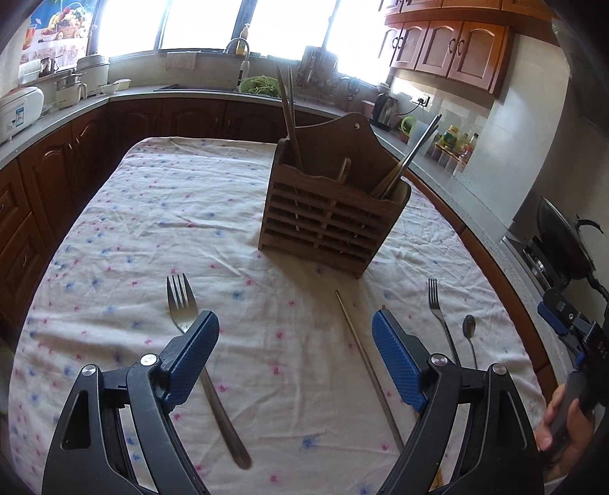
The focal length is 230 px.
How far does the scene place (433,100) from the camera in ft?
3.78

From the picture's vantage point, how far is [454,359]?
232 mm

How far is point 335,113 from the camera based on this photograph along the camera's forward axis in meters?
1.15

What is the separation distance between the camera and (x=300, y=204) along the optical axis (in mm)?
253

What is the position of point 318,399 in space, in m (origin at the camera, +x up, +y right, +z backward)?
(-0.132, 0.022, -0.177)

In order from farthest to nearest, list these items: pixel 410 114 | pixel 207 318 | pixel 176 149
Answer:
pixel 410 114, pixel 176 149, pixel 207 318

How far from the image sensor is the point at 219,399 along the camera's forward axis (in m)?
0.16

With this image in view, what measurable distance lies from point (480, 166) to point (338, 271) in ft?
3.06

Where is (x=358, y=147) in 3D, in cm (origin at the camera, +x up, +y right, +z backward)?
(12.2, 7.8, -25.4)

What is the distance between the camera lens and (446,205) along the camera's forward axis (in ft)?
1.97

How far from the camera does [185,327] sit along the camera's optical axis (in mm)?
195

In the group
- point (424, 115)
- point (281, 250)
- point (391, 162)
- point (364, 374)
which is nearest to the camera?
point (364, 374)

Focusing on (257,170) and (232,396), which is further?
(257,170)

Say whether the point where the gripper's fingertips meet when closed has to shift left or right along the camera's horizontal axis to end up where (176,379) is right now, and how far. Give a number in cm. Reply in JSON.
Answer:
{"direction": "left", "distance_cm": 4.1}

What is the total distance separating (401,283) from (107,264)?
0.39m

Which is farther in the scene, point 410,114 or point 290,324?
point 410,114

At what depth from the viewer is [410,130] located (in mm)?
929

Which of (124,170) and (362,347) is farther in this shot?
(124,170)

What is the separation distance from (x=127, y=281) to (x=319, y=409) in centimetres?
23.0

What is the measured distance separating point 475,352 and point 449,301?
9.8 centimetres

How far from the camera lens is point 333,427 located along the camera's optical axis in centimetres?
15.8

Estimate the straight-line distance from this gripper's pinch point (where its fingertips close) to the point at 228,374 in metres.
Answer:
0.10

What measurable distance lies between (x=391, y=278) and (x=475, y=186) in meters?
0.84

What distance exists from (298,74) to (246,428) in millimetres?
1692

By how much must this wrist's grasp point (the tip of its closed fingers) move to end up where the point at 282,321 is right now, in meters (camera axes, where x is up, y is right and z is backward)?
(-0.037, -0.010, -0.099)

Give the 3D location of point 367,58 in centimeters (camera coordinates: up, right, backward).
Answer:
(159.2, 62.0, -139.1)

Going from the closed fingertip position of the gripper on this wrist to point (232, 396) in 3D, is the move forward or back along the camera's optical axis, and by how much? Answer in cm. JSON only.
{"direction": "forward", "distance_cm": 3.1}
